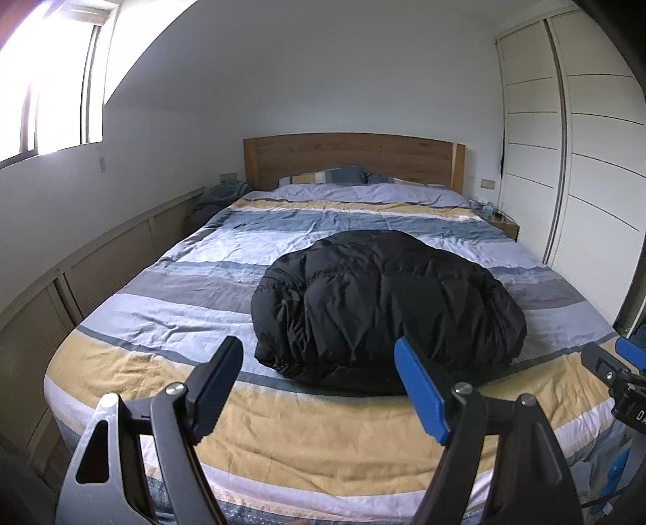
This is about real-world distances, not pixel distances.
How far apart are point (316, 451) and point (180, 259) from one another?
82.9cm

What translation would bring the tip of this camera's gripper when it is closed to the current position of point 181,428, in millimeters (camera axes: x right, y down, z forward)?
(-42, 13, -75)

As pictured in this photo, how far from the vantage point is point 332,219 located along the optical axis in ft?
3.971

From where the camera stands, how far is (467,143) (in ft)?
5.567

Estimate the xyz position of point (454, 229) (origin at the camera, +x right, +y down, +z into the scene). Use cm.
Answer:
(68.6, -22.0, 114.8)

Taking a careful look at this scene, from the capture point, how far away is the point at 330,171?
1.814 meters

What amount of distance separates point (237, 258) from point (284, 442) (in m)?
0.670

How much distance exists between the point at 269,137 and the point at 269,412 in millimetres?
1958

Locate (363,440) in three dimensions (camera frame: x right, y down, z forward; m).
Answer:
(0.062, 0.245, 0.298)

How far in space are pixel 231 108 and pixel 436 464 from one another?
2376 mm

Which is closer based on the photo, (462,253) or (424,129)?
(462,253)

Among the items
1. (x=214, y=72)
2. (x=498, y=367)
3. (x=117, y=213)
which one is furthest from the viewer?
(x=214, y=72)

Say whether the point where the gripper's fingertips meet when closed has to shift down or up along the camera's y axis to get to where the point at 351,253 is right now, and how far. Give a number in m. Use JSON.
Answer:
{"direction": "up", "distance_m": 0.068}

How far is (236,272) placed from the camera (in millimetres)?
753

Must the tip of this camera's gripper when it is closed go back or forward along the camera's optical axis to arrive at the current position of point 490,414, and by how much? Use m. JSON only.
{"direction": "back", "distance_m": 0.069}

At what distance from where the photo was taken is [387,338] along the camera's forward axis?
13.36 inches

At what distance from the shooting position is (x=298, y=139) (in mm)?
1767

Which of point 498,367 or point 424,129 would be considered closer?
point 498,367

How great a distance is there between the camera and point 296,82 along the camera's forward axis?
1.576m

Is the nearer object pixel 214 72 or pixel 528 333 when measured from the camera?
pixel 528 333

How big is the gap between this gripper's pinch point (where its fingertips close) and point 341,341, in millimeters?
225

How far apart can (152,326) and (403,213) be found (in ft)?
4.394

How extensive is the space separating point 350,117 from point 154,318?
6.253 ft

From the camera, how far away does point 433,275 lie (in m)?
0.417

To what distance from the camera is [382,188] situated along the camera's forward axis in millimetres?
1623

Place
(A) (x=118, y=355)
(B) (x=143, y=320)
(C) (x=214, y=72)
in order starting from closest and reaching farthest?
(A) (x=118, y=355) < (B) (x=143, y=320) < (C) (x=214, y=72)

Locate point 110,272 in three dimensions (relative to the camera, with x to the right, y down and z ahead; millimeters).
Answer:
(-1192, 4, 1026)
